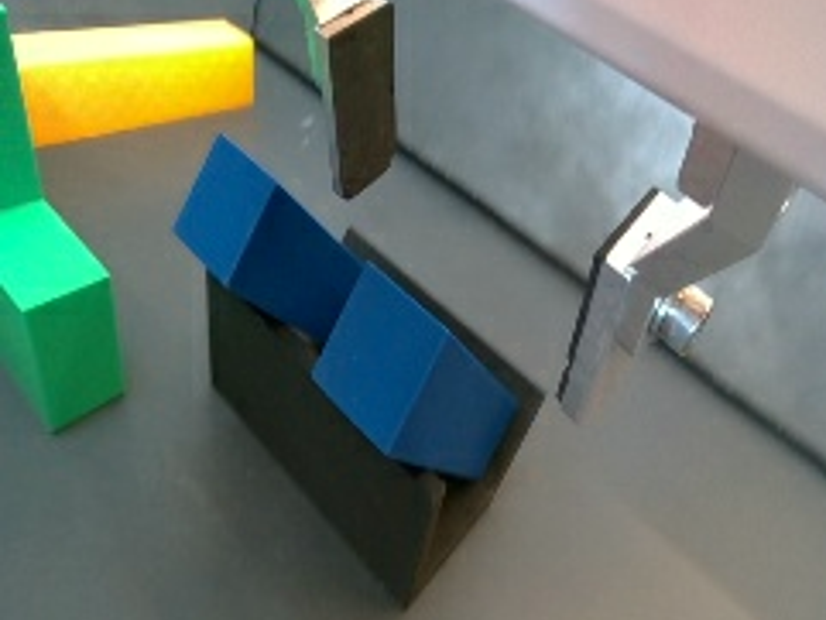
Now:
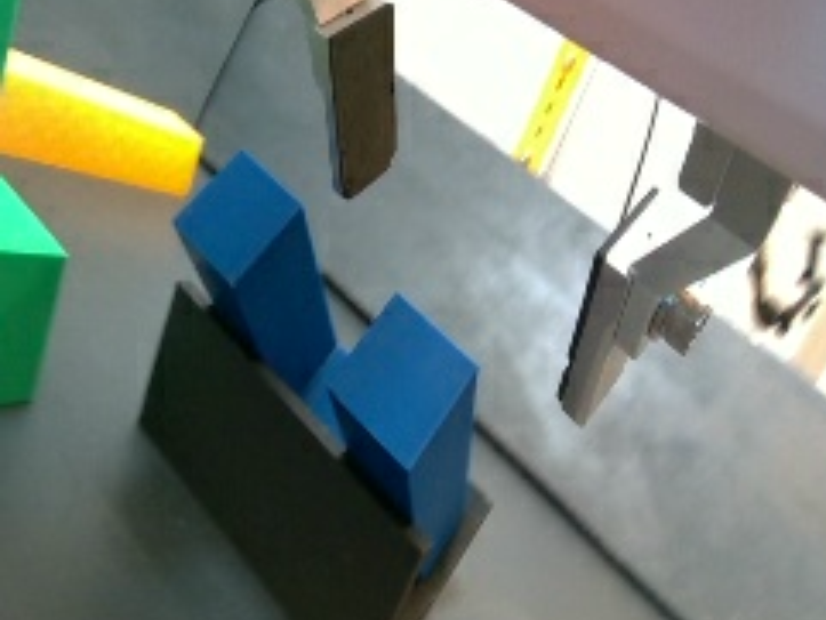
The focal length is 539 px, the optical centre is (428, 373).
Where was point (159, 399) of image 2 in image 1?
[220, 364]
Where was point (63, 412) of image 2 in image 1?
[149, 394]
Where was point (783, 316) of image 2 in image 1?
out of view
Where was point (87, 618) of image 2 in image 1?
[176, 581]
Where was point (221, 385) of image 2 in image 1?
[258, 351]
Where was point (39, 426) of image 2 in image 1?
[131, 414]
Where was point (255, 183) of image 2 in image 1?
[236, 167]
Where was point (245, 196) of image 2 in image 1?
[229, 185]
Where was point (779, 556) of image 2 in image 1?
out of view
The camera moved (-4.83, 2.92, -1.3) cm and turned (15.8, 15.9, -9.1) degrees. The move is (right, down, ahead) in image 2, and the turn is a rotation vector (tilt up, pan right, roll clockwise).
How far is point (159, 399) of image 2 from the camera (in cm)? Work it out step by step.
In image 1: (220, 364)
Lens distortion: small
Corrected for the turn = (220, 364) rotated by (-15.8, -15.9, 9.1) degrees = (4, 474)
Parallax in x = 4 - 159 = -155 px
Pixels from centre = 4 - 428 = -424 px
Depth = (focal length × move right - pixels from centre × move ahead) / parallax = (539 × (-4.83) - (-424) × (-1.3)) / (-155) = (-2603.37 - 551.2) / (-155) = -3154.57 / (-155) = 20.4 cm
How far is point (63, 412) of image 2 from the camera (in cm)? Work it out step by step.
In image 1: (149, 394)
Lens distortion: small, but non-square pixels can throw off triangulation
Estimated depth ≈ 19.4 cm
